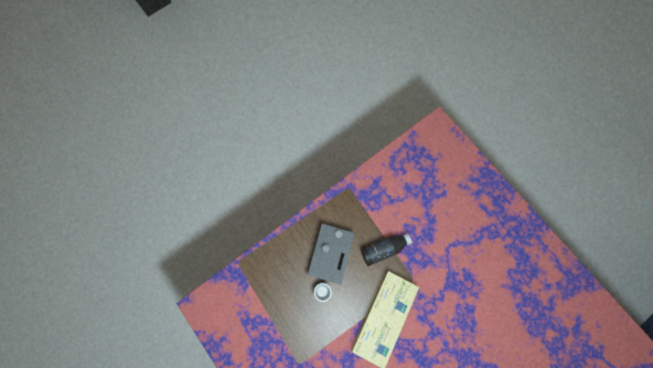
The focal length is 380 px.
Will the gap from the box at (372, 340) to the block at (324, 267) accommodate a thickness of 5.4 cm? Yes
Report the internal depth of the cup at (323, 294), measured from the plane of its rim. 3.9 cm
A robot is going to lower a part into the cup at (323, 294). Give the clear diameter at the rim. 4.1 cm
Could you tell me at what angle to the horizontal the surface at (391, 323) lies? 0°
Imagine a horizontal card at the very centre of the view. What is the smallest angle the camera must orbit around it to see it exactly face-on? 13°
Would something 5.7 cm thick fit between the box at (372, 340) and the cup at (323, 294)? Yes
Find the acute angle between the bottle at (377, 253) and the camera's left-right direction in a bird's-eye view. 22°
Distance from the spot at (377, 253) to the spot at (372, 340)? 22.5 cm
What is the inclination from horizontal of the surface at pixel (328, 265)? 0°
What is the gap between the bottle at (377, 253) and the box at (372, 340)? 3.2 cm
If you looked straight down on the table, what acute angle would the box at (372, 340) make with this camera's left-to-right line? 63°
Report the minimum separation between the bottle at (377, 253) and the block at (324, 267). 2.8 cm
